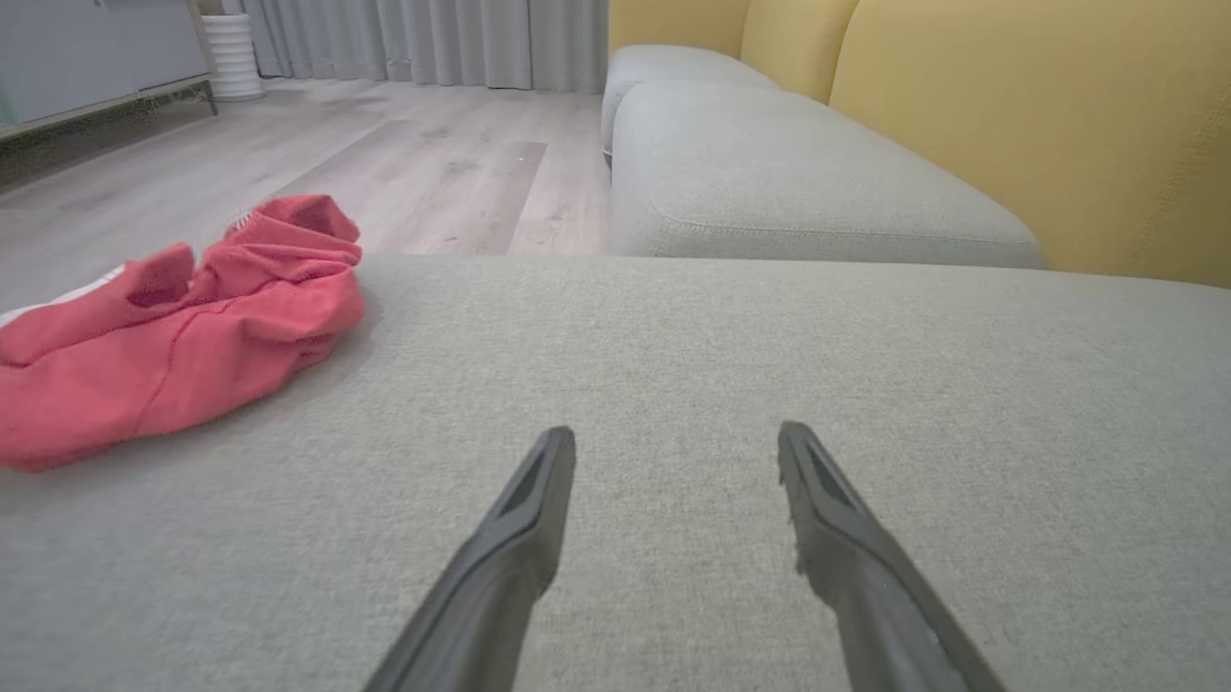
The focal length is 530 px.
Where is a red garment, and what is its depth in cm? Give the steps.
Pixel: (128, 363)
Edge pixels: (135, 262), (204, 420)
Apparent size = √((204 - 135)² + (420 - 262)²) = 172 px
Physical size ≈ 7.4 cm
Depth = focal length × physical size / apparent size = 530 × 7.4 / 172 = 22.8 cm
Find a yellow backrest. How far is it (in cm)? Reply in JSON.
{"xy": [1143, 111], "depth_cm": 60.6}
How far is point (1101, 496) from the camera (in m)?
0.23
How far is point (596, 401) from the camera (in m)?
0.26
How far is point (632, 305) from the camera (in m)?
0.34
